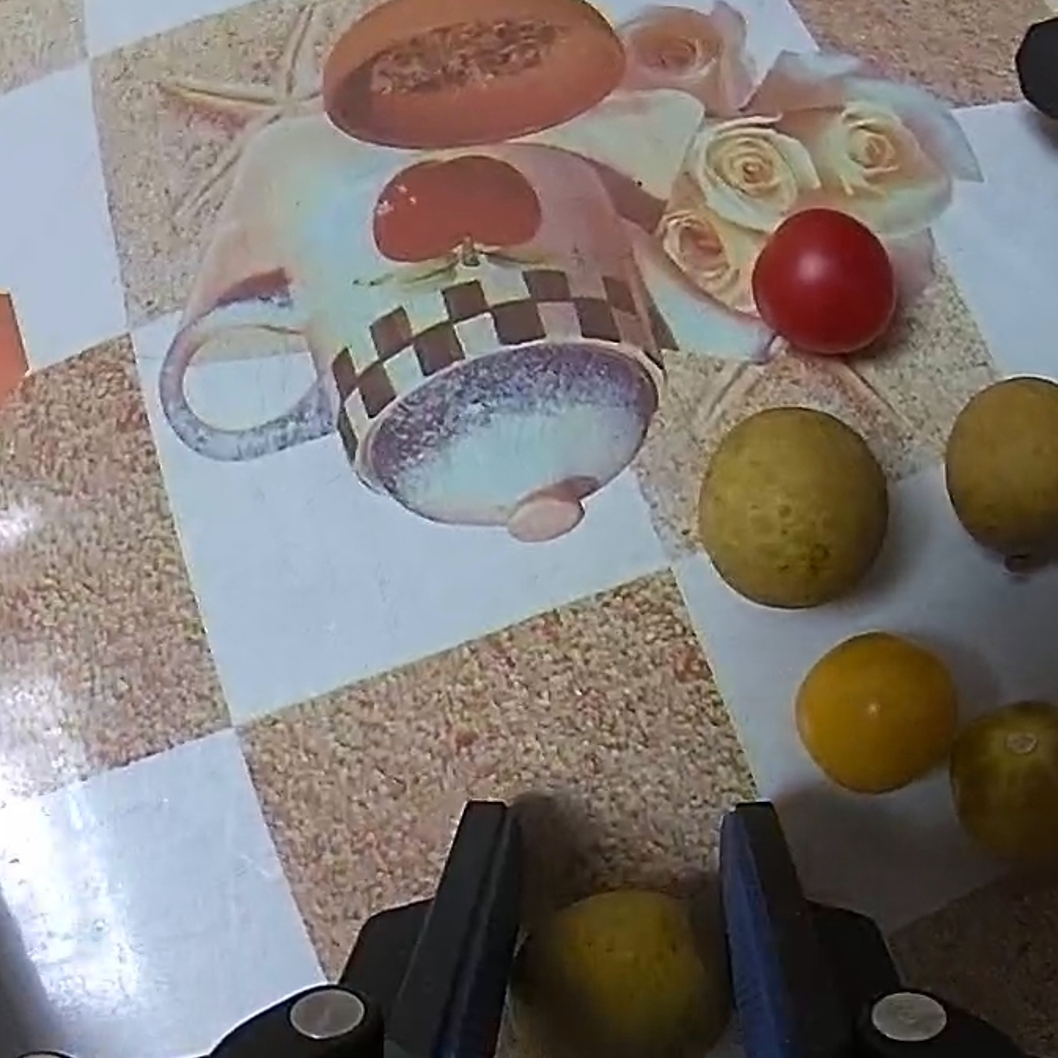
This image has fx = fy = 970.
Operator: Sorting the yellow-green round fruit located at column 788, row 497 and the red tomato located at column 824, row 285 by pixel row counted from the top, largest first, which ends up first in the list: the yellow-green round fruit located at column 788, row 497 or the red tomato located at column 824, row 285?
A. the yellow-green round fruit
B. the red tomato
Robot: A. the yellow-green round fruit
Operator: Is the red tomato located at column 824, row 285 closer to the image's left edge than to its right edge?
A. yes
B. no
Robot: B. no
